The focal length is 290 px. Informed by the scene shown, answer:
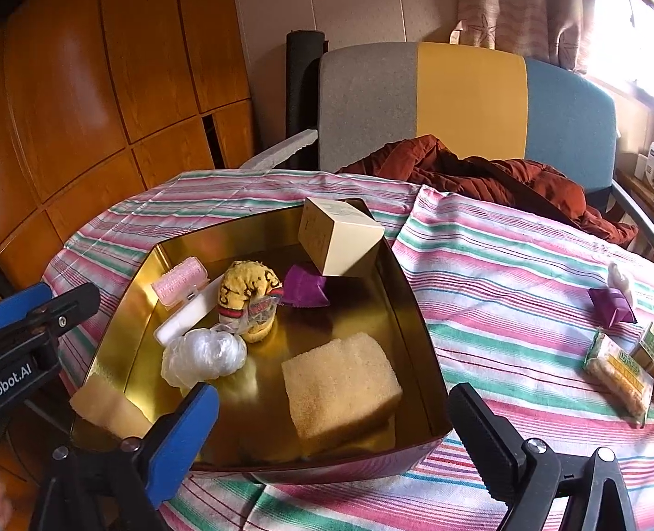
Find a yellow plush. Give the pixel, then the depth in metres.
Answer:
(248, 299), 0.218 metres

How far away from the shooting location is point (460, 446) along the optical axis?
0.488ft

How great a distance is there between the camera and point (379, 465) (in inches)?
4.78

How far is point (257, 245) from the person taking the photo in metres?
0.358

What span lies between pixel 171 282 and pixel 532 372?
0.373 metres

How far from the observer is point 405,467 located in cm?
13.2

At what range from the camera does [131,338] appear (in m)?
0.247

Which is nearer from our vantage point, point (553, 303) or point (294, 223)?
point (553, 303)

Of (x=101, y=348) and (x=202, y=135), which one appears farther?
(x=202, y=135)

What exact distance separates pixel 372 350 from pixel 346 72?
1.064 m

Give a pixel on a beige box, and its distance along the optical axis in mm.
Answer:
(338, 239), 242 mm

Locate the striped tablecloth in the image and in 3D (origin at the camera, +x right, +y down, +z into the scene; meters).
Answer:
(496,302), at (0.169, 0.032, 0.248)

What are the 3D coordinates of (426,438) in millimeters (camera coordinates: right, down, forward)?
(68, 115, 159)

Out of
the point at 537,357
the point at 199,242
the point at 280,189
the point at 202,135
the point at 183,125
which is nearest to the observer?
the point at 537,357

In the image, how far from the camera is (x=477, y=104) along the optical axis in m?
0.734

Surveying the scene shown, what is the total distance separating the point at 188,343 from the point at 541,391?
28.8cm

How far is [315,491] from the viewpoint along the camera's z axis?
0.450 ft

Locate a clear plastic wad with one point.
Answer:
(205, 353)

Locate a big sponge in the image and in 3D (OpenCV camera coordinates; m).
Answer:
(341, 385), at (0.008, 0.070, 0.156)

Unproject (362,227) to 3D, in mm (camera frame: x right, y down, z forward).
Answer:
(31, -33, 245)

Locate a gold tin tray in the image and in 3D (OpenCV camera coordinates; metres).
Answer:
[420,329], at (0.062, 0.042, 0.179)

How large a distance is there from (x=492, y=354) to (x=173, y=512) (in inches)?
11.39

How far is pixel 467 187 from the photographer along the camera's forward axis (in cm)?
49.8
